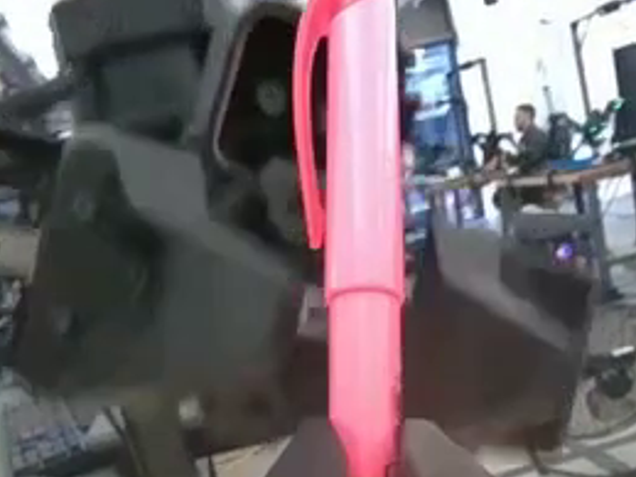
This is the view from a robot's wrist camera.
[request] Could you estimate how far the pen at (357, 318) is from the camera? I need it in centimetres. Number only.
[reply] 10.1
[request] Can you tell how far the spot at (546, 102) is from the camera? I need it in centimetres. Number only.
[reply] 523.9
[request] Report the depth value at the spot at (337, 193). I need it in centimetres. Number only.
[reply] 10.8
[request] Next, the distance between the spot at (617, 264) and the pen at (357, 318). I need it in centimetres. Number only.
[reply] 491.3
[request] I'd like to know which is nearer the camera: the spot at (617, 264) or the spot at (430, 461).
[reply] spot at (430, 461)
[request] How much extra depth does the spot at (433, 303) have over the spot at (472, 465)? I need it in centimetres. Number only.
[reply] 9.2
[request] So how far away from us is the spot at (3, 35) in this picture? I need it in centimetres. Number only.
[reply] 400.6
